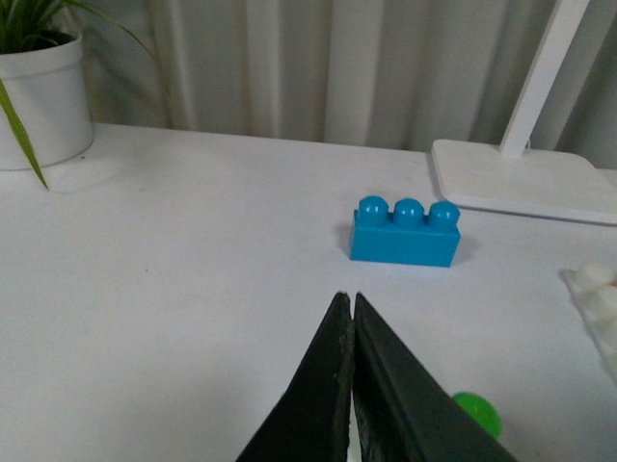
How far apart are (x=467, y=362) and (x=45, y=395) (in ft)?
0.949

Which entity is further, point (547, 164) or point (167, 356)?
point (547, 164)

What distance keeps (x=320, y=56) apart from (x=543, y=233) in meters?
0.403

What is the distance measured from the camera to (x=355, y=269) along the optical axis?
0.354 m

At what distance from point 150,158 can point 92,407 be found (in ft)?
1.151

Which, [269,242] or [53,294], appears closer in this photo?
[53,294]

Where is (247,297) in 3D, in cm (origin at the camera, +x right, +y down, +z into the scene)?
(-5.1, 5.1, 32.2)

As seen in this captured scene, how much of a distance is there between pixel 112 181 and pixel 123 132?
14.9 centimetres

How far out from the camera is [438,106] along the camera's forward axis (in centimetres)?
59.1

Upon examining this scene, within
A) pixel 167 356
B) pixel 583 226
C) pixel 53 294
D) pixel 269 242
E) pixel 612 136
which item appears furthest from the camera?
pixel 612 136

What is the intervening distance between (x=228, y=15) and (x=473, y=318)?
0.530 meters

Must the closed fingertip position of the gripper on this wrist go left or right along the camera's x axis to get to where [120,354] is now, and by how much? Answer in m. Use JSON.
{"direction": "left", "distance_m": 0.145}

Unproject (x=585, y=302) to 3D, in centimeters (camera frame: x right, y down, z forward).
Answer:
(24.1, 5.8, 33.1)

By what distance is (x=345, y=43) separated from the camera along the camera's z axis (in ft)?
1.806

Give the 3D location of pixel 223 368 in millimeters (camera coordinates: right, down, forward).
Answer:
(-60, 93, 269)

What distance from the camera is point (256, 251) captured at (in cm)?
37.0

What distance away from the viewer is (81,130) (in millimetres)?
497

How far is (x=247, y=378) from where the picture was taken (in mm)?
263

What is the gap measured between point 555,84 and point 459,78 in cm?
13.3

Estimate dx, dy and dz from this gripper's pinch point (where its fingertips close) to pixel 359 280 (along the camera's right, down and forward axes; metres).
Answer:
(0.035, 0.021, 0.241)

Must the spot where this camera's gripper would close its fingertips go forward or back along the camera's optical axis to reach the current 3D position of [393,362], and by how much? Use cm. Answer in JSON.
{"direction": "back", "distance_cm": 2.9}

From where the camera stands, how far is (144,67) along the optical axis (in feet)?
2.050

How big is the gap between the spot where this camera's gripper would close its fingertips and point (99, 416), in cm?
21.8

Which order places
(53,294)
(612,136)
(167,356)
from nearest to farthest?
1. (167,356)
2. (53,294)
3. (612,136)

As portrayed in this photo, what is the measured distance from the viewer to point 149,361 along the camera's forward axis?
27.1 cm

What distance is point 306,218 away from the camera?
0.417 m

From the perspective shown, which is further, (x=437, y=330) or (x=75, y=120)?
(x=75, y=120)
